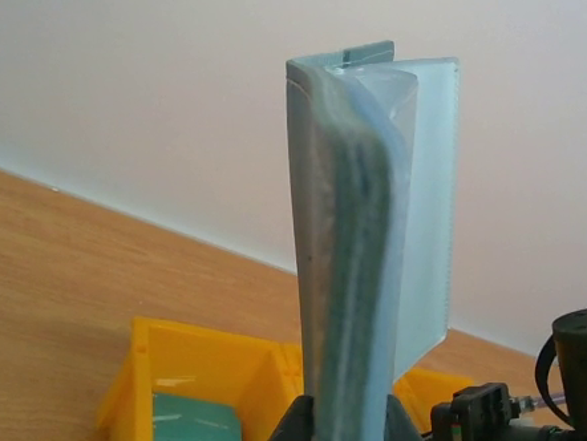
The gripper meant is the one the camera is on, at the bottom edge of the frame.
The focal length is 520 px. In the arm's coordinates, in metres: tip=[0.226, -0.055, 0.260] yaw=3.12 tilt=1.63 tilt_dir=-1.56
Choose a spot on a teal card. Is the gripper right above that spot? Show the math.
Teal card: pixel (197, 433)
Spot straight below the gripper: below the picture
Gap right in the picture ≈ 0.009 m
Gap up in the picture ≈ 0.220 m
Picture right, in the arm's axes = (cos(yaw), sin(yaw)) = (cos(3.12), sin(3.12)) = (-1.000, 0.022)
Picture up, in the arm's axes = (-sin(yaw), cos(yaw)) = (-0.022, -1.000)
Move = gap right × picture right + gap up × picture up = 0.009 × (-1.000, 0.022) + 0.220 × (-0.022, -1.000) = (-0.014, -0.220) m
Target = tip + move = (0.226, -0.055) + (-0.014, -0.220) = (0.212, -0.275) m
Length of the move = √((-0.014)² + (-0.220)²) = 0.220 m
Lined up (within 0.02 m)? 0.220 ≥ 0.02, so no
